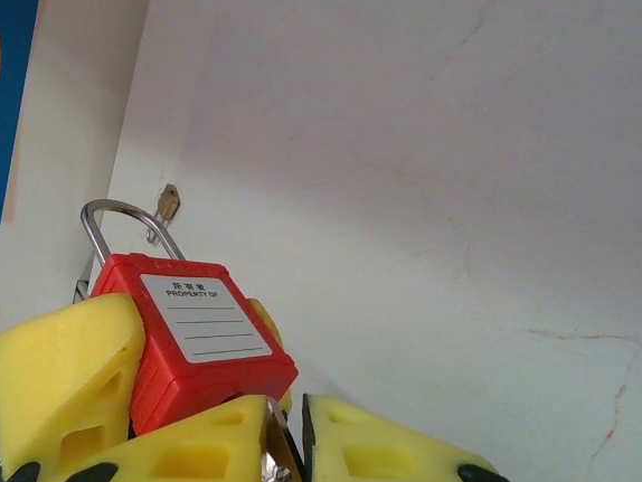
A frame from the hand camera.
1. In this picture, the padlock near x=210, y=353 is left of the gripper or right?
left
2. How far does the hand have to reach forward to get level with the padlock near x=210, y=353?
about 0.8 cm
3. Up or down relative to the camera picture to get the arm pointing at the padlock near x=210, y=353?
up
